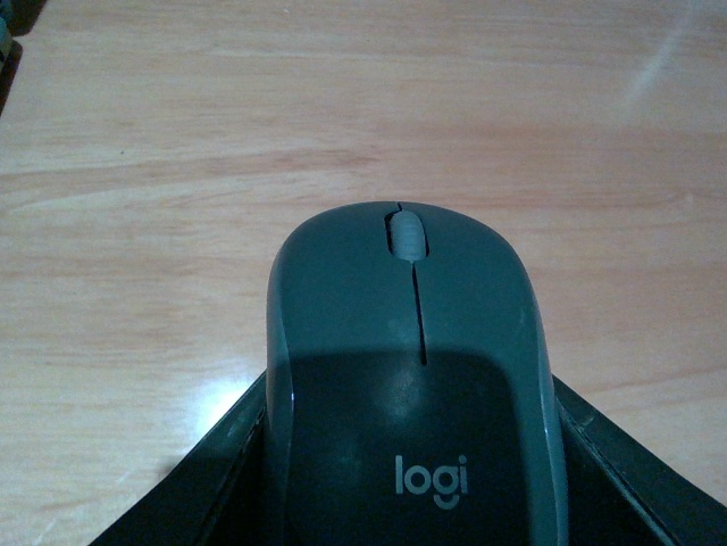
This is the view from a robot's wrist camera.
Need the farther of the point at column 415, row 519 and the point at column 55, row 496 from the camera. The point at column 55, row 496 is the farther one.
Between the point at column 360, row 65 and the point at column 624, row 454, which is nearer the lens? The point at column 624, row 454.
Give me the depth of the point at column 311, row 248. Roughly 9.2 cm from the viewpoint.
Give me the direct distance from the point at column 360, row 65 to the point at column 311, row 248. ~13.0 cm
Find the distance between the point at column 460, row 477 and the camera. Roughly 6.8 cm.
Guess how far the point at column 58, row 220 is from the lens. Depth: 13.5 cm.
how far between the point at column 55, row 496 and the point at column 624, row 454 approx 11.6 cm
